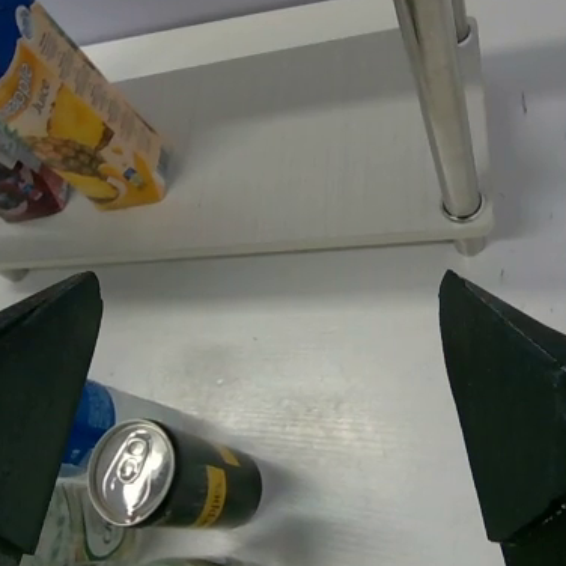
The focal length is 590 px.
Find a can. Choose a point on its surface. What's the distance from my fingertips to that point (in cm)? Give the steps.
Where the fingertips would meet: at (266, 288), depth: about 14.9 cm
Can: at (160, 474), depth: about 32.5 cm
Ahead = object depth - fingertip depth = 32.5 - 14.9 = 17.6 cm
Right of the fingertips: about -6.5 cm
Down from the fingertips: about 12.5 cm
Total distance = sqrt(ahead^2 + right^2 + down^2) = sqrt(17.6^2 + (-6.5)^2 + 12.5^2) = 22.5 cm
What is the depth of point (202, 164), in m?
0.523
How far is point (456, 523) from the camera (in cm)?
38.9
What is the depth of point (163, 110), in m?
0.570
